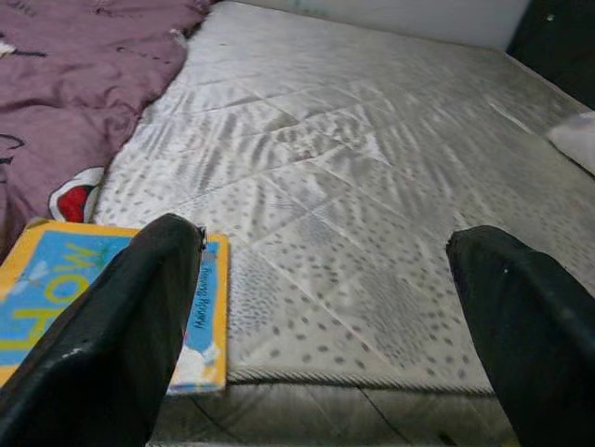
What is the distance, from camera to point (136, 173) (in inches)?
18.33

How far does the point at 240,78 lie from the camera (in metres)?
0.76

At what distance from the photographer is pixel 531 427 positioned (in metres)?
0.07

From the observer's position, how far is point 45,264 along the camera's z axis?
0.33 m

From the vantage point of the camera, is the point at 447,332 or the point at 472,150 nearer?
the point at 447,332

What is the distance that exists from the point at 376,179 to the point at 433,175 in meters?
0.11

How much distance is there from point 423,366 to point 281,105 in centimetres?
51.6

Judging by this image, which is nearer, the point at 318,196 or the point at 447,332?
the point at 447,332

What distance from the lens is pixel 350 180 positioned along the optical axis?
0.54 metres

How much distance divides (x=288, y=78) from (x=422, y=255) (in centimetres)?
53.0

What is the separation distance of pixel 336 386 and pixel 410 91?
0.78m

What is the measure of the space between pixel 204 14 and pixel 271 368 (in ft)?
3.32

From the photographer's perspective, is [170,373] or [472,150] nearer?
[170,373]

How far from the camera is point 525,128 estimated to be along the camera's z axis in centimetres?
86.3

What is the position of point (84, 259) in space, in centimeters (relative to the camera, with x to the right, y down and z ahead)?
(-19.2, 3.5, 33.9)

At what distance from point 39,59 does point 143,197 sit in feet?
1.25

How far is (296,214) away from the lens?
459 mm

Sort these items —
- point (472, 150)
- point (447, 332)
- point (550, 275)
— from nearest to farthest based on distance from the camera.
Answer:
point (550, 275), point (447, 332), point (472, 150)

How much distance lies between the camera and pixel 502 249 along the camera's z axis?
0.265 feet

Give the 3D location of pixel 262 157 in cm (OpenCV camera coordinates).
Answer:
(-5.1, -9.0, 54.6)

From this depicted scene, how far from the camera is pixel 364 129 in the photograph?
2.243ft

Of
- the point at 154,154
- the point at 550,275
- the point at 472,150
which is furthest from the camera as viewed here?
the point at 472,150

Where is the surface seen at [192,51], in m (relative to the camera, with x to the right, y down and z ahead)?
(-0.230, -0.369, 0.827)
